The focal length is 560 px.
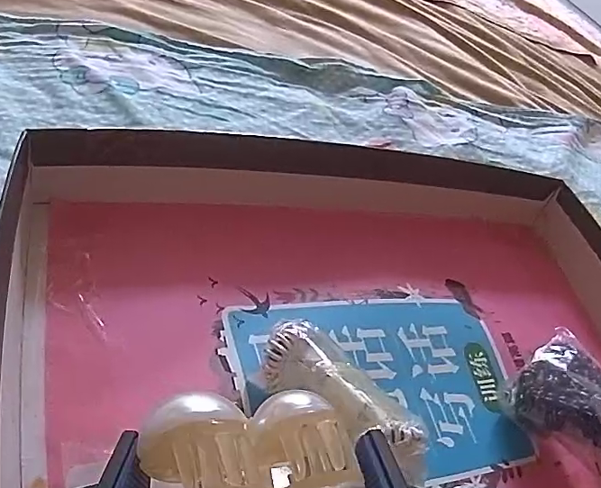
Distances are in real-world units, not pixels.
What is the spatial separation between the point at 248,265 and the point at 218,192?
4.0 cm

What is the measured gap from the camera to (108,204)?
0.235 m

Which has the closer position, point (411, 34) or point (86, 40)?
point (86, 40)

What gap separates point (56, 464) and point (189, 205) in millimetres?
134

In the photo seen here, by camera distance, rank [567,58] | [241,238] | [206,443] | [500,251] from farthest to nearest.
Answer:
[567,58]
[500,251]
[241,238]
[206,443]

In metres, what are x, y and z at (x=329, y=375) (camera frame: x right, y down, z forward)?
(0.009, 0.039, 0.165)

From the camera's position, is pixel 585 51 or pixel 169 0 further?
pixel 585 51

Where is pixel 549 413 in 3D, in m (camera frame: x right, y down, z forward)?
(0.099, 0.063, 0.195)

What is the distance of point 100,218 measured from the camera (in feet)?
0.748

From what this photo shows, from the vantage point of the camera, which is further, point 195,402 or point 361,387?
point 361,387

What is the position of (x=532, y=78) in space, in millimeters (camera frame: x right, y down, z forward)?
(265, -193, 576)

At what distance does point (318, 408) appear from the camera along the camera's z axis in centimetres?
11.0

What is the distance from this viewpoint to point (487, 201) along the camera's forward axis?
0.311 metres

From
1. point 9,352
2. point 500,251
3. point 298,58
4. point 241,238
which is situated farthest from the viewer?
point 298,58

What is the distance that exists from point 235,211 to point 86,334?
0.316 feet

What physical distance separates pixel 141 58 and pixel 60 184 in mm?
162

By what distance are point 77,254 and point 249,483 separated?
0.149 m

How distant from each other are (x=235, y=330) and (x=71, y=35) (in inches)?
10.74

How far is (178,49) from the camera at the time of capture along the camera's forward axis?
0.374 metres

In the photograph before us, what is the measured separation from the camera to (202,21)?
431 mm

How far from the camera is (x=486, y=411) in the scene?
0.214m

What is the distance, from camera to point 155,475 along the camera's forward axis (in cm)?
9.8

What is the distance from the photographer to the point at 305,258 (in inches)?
9.79
